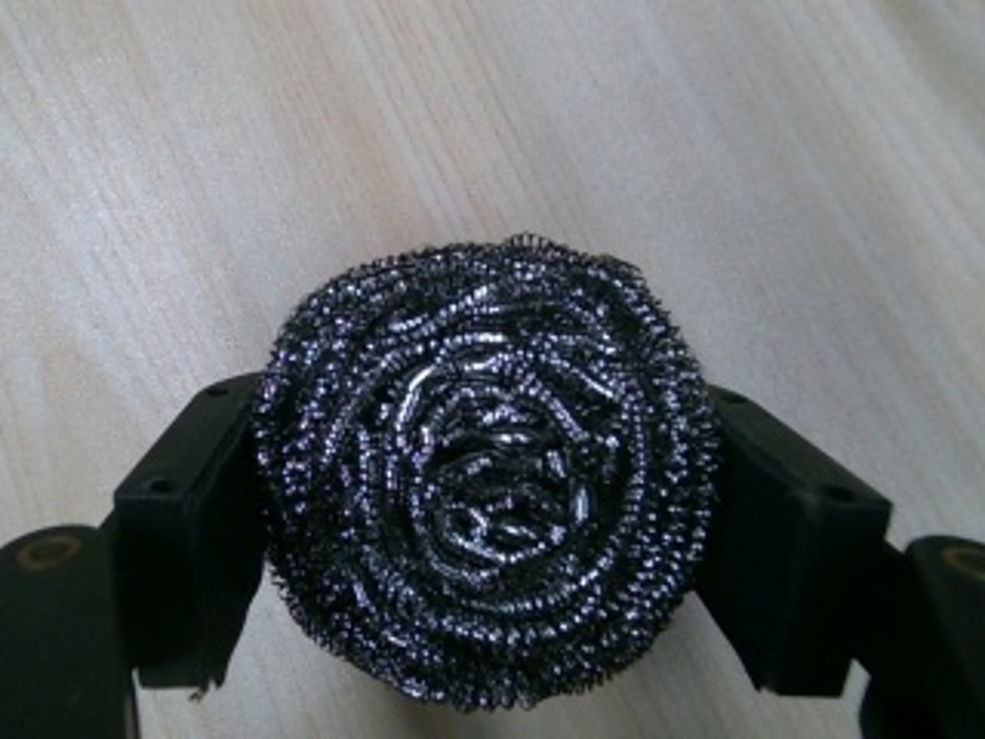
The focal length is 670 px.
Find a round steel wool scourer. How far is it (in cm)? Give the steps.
Pixel: (484, 423)
Edges: (272, 500), (715, 446)
Size in the image = sqrt((715 - 272)^2 + (500 - 446)^2) = 446 px
Actual size ≈ 4.3 cm
Distance = focal length * actual size / size in the image = 670 * 4.3 / 446 = 6.5 cm
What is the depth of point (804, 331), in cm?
10.8
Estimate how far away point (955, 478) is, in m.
0.10
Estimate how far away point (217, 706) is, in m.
0.12
